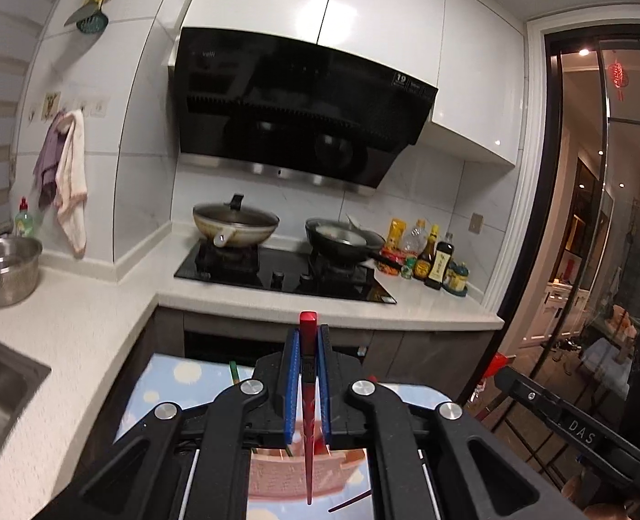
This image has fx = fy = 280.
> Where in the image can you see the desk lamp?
No desk lamp in view, so I can't say.
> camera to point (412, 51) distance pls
30.0 inches
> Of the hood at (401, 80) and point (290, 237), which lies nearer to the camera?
The hood at (401, 80)
